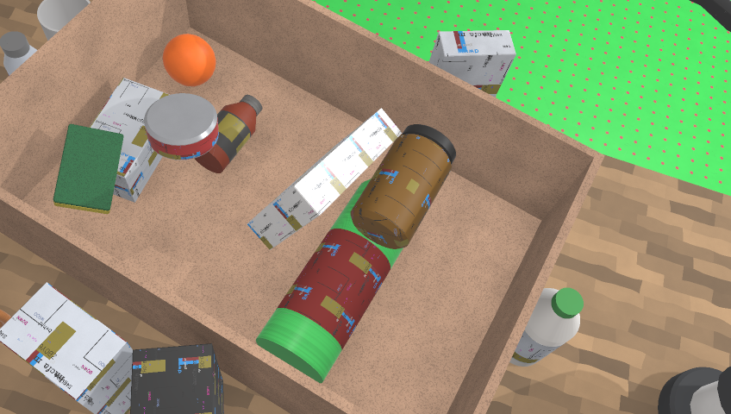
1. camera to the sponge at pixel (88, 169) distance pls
29.9 in
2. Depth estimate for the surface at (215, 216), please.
33.4 in
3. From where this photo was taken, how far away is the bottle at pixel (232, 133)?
33.5 in
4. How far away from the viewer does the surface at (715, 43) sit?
89.2 in
